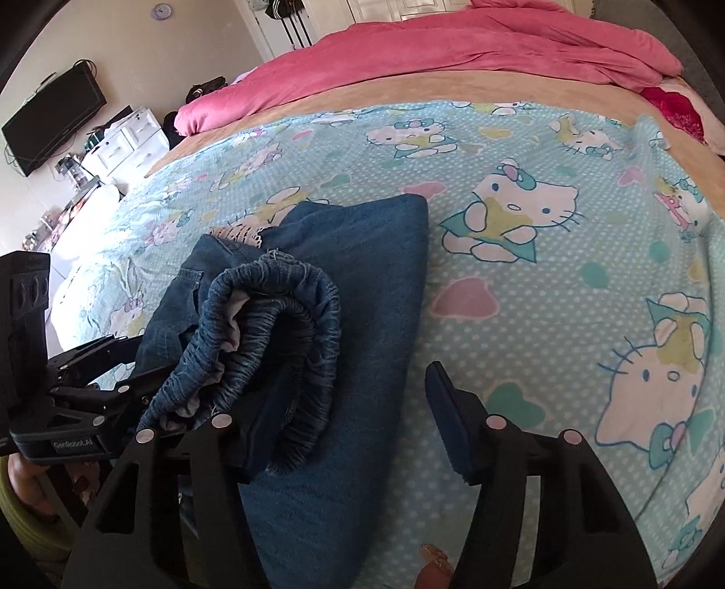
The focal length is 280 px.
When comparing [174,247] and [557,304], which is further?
[174,247]

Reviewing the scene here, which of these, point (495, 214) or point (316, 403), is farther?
point (495, 214)

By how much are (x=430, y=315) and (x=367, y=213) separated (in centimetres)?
7.2

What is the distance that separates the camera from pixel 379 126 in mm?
309

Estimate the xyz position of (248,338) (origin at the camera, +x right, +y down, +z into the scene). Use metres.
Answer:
(-0.045, 0.016, 0.105)

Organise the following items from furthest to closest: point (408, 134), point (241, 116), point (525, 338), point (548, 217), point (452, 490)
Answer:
1. point (241, 116)
2. point (408, 134)
3. point (548, 217)
4. point (525, 338)
5. point (452, 490)

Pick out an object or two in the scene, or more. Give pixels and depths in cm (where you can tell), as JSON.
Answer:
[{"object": "wall TV", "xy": [49, 122]}, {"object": "pants", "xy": [362, 271], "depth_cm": 14.4}, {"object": "waistband", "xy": [281, 326], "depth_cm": 11.2}]

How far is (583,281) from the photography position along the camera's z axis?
125 mm

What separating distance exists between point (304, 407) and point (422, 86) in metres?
0.544

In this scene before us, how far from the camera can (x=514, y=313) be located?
0.129 meters

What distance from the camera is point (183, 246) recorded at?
0.931ft

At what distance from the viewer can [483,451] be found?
6.2cm

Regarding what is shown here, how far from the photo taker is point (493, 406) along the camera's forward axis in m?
0.105

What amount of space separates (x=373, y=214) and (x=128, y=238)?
0.530 meters

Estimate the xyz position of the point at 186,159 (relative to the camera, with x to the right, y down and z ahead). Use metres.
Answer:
(-0.466, -0.375, 0.573)

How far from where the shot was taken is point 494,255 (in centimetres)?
15.3

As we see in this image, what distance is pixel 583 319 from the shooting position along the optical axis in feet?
0.371

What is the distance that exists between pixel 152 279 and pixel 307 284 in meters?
0.282
